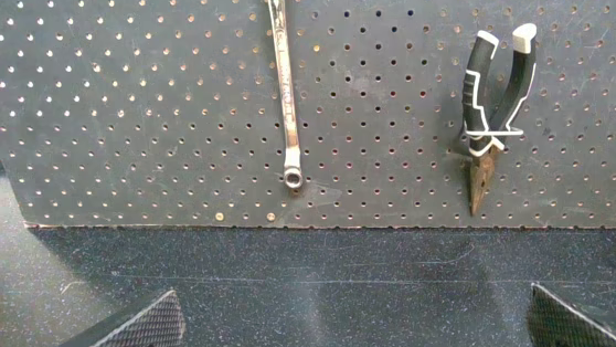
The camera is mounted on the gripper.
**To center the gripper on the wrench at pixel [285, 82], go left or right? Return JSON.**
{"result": "left"}

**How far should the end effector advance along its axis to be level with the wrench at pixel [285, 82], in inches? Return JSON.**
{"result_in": 9.3}

